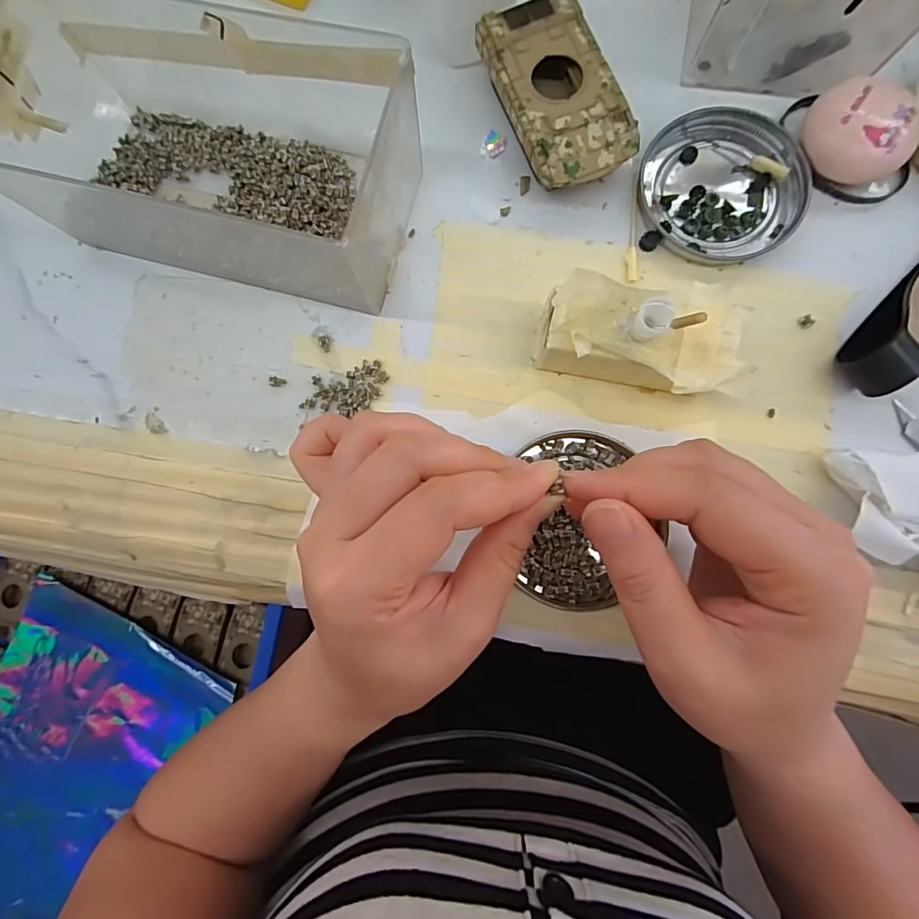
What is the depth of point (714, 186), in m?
0.230
